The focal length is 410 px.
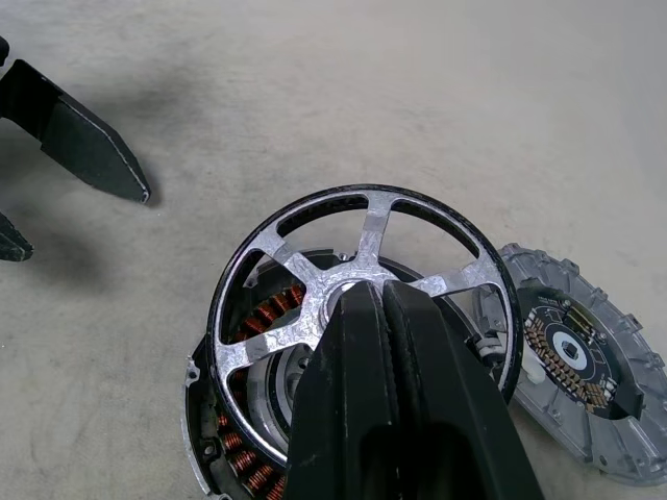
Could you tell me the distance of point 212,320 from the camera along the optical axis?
0.10m

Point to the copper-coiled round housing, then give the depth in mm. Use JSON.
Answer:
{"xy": [245, 443], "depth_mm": 96}

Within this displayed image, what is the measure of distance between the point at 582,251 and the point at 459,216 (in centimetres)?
12.1

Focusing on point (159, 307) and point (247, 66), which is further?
point (247, 66)

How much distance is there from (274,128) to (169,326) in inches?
4.48

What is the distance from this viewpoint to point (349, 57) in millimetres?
256

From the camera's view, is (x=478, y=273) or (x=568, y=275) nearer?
(x=478, y=273)

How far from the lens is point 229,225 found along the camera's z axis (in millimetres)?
170

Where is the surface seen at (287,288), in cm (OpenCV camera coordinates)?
(-1.1, 1.0, 11.4)

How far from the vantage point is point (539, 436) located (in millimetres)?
133

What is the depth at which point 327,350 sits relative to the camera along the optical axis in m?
0.07

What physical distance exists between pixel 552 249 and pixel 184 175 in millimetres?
167

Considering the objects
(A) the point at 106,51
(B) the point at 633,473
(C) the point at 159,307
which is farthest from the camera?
(A) the point at 106,51

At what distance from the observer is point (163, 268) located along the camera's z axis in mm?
154

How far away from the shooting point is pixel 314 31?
0.874ft

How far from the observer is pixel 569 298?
154mm

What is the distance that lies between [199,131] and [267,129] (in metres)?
0.03

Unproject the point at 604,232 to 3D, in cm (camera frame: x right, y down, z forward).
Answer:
(13.4, -0.8, 19.8)
